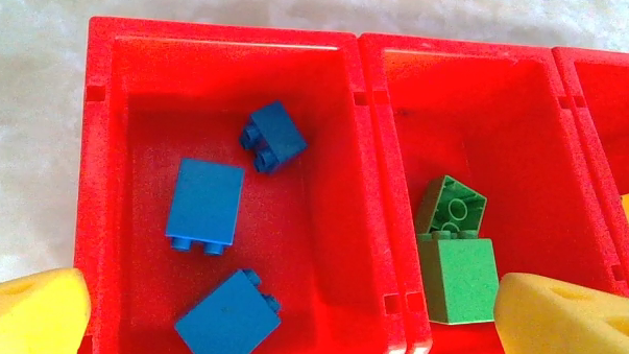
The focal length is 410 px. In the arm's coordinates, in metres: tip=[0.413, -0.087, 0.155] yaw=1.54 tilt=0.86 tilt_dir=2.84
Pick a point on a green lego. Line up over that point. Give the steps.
Green lego: pixel (452, 207)
Going straight down, the gripper lands at: (223, 294)
Gap right in the image ~ 0.140 m
Gap up in the image ~ 0.052 m
Image right, in the arm's axes = (cos(yaw), sin(yaw)) = (cos(1.54), sin(1.54)) = (0.031, 1.000)
Image up, in the arm's axes = (-sin(yaw), cos(yaw)) = (-1.000, 0.031)
Move = gap right * image right + gap up * image up = 0.140 * (0.031, 1.000) + 0.052 * (-1.000, 0.031) = (-0.048, 0.142) m
Target = tip + move = (0.413, -0.087) + (-0.048, 0.142) = (0.365, 0.055) m
Length of the move = sqrt((-0.048)**2 + 0.142**2) = 0.150 m
Already lined up (within 0.02 m)? 0.150 >= 0.02, so no
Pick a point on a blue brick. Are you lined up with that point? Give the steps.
Blue brick: pixel (236, 316)
Going straight down, the gripper lands at: (223, 294)
Gap right in the image ~ 0.006 m
Gap up in the image ~ -0.009 m
Image right, in the arm's axes = (cos(yaw), sin(yaw)) = (cos(1.54), sin(1.54)) = (0.031, 1.000)
Image up, in the arm's axes = (-sin(yaw), cos(yaw)) = (-1.000, 0.031)
Move = gap right * image right + gap up * image up = 0.006 * (0.031, 1.000) + (-0.009) * (-1.000, 0.031) = (0.009, 0.006) m
Target = tip + move = (0.413, -0.087) + (0.009, 0.006) = (0.422, -0.081) m
Length of the move = sqrt(0.009**2 + 0.006**2) = 0.011 m
Lined up (within 0.02 m)? 0.011 < 0.02, so yes
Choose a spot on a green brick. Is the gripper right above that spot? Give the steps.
Green brick: pixel (458, 268)
Going straight down, the gripper lands at: (223, 294)
Gap right in the image ~ 0.109 m
Gap up in the image ~ 0.012 m
Image right, in the arm's axes = (cos(yaw), sin(yaw)) = (cos(1.54), sin(1.54)) = (0.031, 1.000)
Image up, in the arm's axes = (-sin(yaw), cos(yaw)) = (-1.000, 0.031)
Move = gap right * image right + gap up * image up = 0.109 * (0.031, 1.000) + 0.012 * (-1.000, 0.031) = (-0.009, 0.109) m
Target = tip + move = (0.413, -0.087) + (-0.009, 0.109) = (0.404, 0.022) m
Length of the move = sqrt((-0.009)**2 + 0.109**2) = 0.109 m
Lined up (within 0.02 m)? 0.109 >= 0.02, so no
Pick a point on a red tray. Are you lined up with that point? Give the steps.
Red tray: pixel (173, 92)
Going straight down, the gripper lands at: (223, 294)
Gap right in the image ~ -0.032 m
Gap up in the image ~ 0.099 m
Image right, in the arm's axes = (cos(yaw), sin(yaw)) = (cos(1.54), sin(1.54)) = (0.031, 1.000)
Image up, in the arm's axes = (-sin(yaw), cos(yaw)) = (-1.000, 0.031)
Move = gap right * image right + gap up * image up = -0.032 * (0.031, 1.000) + 0.099 * (-1.000, 0.031) = (-0.100, -0.029) m
Target = tip + move = (0.413, -0.087) + (-0.100, -0.029) = (0.313, -0.116) m
Length of the move = sqrt((-0.100)**2 + (-0.029)**2) = 0.104 m
Lined up (within 0.02 m)? 0.104 >= 0.02, so no
